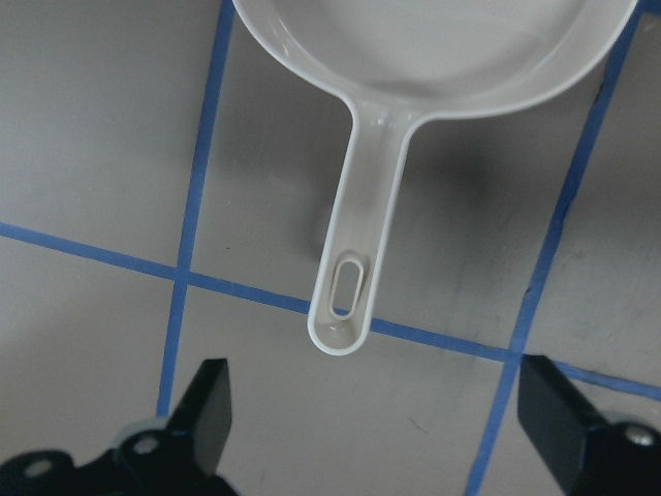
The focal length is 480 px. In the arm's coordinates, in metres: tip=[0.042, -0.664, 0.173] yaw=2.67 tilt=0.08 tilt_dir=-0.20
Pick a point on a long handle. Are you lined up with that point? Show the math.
Long handle: at (358, 227)
Going straight down, the gripper lands at: (379, 280)
Error right in the image ≈ -0.011 m
Error up in the image ≈ 0.026 m
Image right, in the arm's axes = (cos(yaw), sin(yaw)) = (cos(2.67), sin(2.67)) = (-0.891, 0.454)
Image up, in the arm's axes = (-sin(yaw), cos(yaw)) = (-0.454, -0.891)
Move = error right * image right + error up * image up = -0.011 * (-0.891, 0.454) + 0.026 * (-0.454, -0.891) = (-0.002, -0.028) m
Goal = tip + move = (0.042, -0.664) + (-0.002, -0.028) = (0.040, -0.692) m
Length of the move = sqrt((-0.002)^2 + (-0.028)^2) = 0.028 m
Lined up (within 0.02 m)? 0.028 >= 0.02, so no
